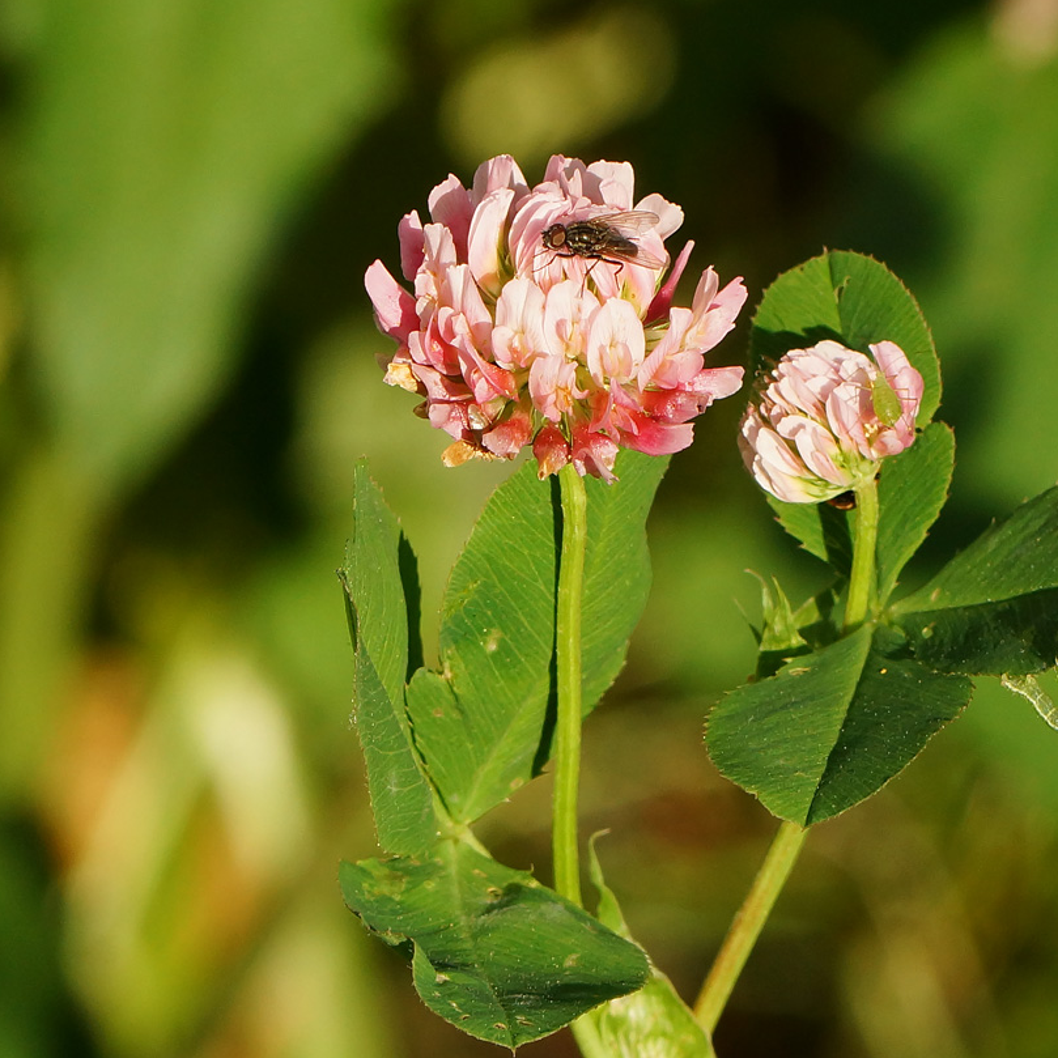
range the tiny dark insect at x=602, y=238 to the unopened flower bud at x=829, y=420: 18 millimetres.
range pixel x=804, y=772 to pixel x=497, y=644: 22 millimetres.
range pixel x=392, y=763 to pixel x=598, y=955: 18 millimetres.
distance from camera to the tiny dark insect at x=602, y=238: 150 millimetres.
pixel x=598, y=955 depth value: 154 millimetres.
